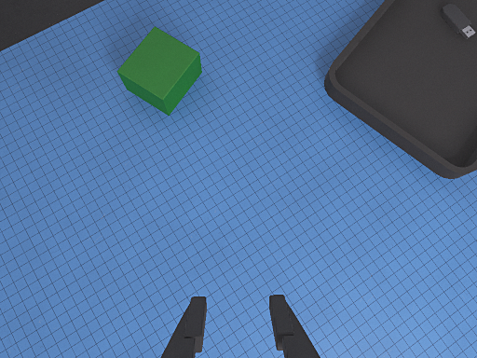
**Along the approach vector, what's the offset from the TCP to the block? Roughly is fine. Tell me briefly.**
250 mm along the approach axis.

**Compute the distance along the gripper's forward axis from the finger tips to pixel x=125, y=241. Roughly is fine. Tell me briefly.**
About 207 mm.

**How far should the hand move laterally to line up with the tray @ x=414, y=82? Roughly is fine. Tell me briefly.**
It's 206 mm to the right.

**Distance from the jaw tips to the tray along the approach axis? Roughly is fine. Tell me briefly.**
The tray is 290 mm ahead.

